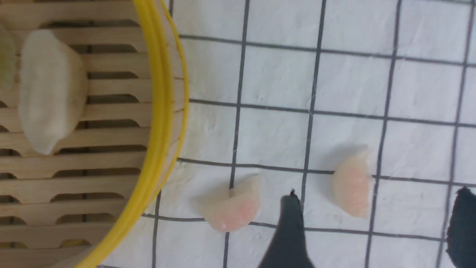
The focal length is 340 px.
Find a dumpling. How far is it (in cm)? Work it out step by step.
Pixel: (53, 77)
Endpoints: (50, 152), (55, 37)
Apparent span = √((55 - 50)² + (152 - 37)²) = 115 px
Actual span ≈ 6.0 cm
Depth = focal length · actual span / apparent span = 340 · 6.0 / 115 = 17.7 cm
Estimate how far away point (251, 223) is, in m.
0.229
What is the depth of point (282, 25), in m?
0.218
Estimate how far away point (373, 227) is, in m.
0.230
